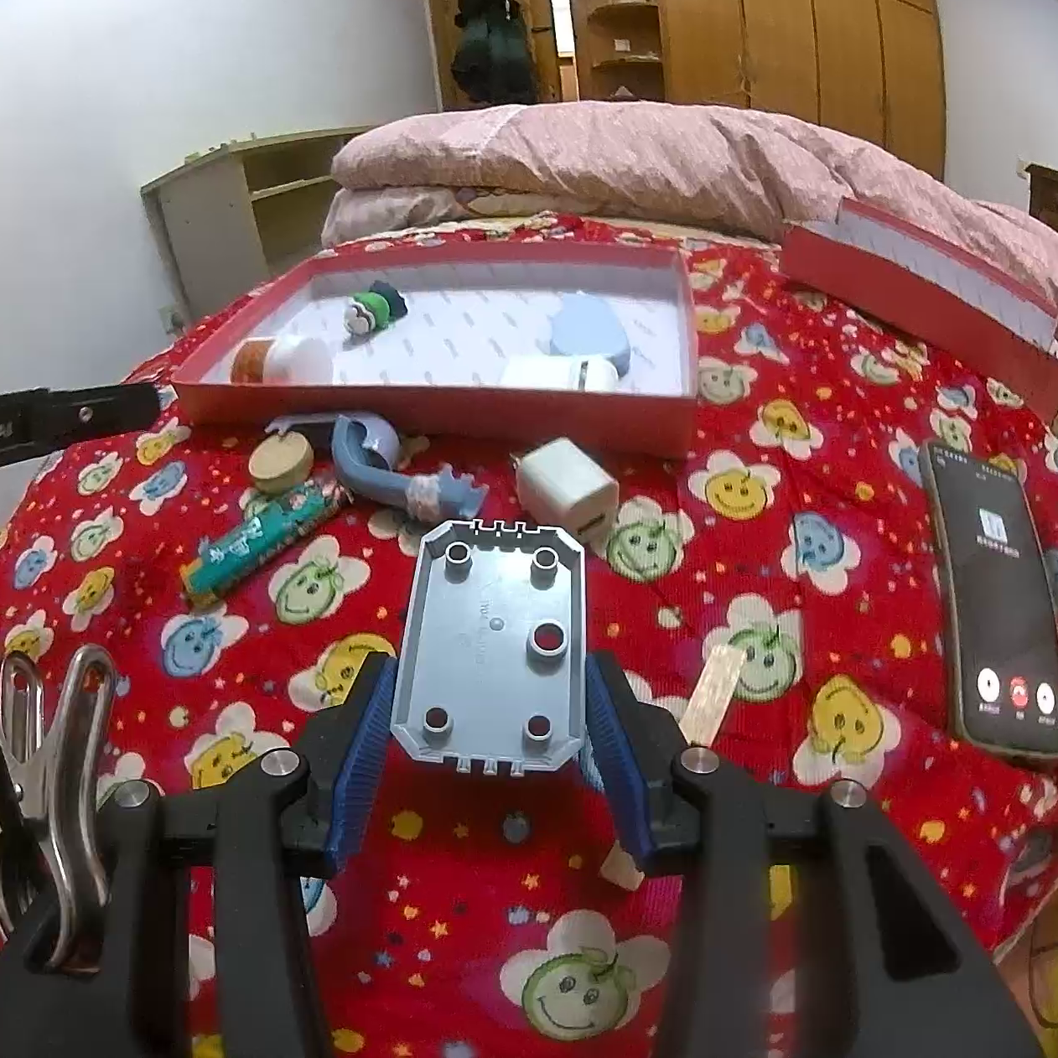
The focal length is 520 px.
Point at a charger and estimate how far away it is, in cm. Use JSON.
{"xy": [565, 488], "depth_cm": 17.2}
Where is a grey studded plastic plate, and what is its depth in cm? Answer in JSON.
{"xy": [490, 685], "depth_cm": 11.9}
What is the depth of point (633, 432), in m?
0.201
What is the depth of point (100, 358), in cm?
107.9
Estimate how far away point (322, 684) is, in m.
0.159
